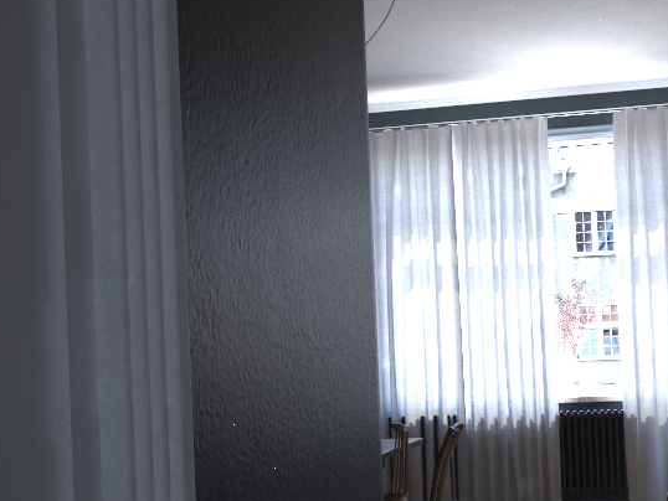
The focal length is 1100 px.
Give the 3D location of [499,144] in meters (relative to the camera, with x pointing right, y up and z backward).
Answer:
(1.14, 0.73, -7.62)

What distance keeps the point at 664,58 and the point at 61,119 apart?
6546mm

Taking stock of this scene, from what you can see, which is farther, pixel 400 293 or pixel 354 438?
pixel 400 293

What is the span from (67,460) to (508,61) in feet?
20.8

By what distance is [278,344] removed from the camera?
163cm

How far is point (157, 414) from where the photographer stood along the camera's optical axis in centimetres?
110

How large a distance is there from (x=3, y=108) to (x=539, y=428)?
669 cm

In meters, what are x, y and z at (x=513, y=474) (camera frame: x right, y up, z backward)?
(1.23, -1.54, -7.41)

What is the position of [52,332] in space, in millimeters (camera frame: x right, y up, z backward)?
(-261, -78, -1047)

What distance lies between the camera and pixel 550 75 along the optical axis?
24.3ft

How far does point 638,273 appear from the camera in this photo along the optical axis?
7.28 metres

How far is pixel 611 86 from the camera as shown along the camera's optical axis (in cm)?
765

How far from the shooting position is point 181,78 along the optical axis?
135 cm

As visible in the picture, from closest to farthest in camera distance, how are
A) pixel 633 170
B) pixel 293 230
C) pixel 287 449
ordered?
pixel 287 449 < pixel 293 230 < pixel 633 170

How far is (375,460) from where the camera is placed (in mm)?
2160

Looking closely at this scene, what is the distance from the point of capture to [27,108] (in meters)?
1.05

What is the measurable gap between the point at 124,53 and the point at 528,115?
22.0ft

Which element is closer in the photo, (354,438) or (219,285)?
(219,285)

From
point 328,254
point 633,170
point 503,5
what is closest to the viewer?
point 328,254

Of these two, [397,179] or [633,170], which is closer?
[633,170]

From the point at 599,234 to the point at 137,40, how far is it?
6977 mm

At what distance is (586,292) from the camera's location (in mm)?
7522

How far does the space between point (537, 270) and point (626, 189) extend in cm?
81
